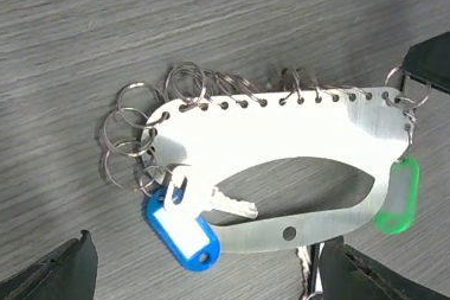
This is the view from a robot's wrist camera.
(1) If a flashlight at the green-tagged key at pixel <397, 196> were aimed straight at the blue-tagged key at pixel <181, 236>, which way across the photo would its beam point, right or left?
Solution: left
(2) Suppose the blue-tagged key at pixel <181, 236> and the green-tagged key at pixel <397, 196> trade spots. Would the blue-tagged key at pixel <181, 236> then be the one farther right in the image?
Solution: yes
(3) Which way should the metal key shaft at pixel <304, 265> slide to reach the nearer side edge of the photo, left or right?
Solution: right
